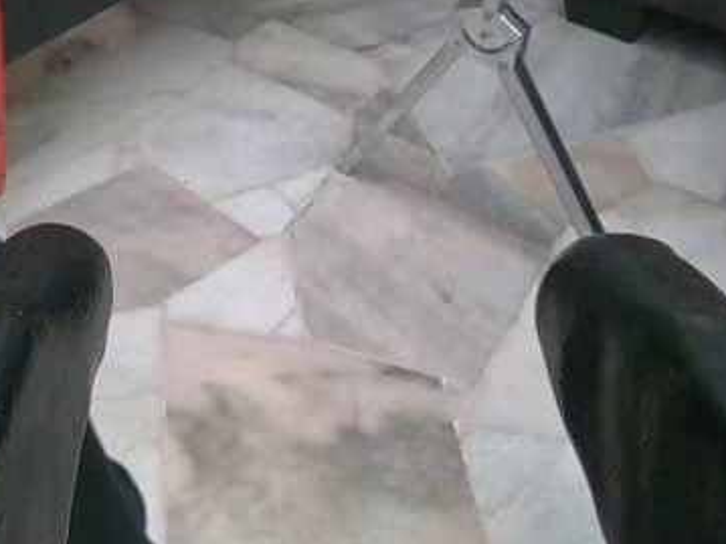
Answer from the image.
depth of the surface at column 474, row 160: 107.5 cm.
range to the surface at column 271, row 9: 131.2 cm.
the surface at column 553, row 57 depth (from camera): 121.6 cm.
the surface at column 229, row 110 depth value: 115.0 cm.
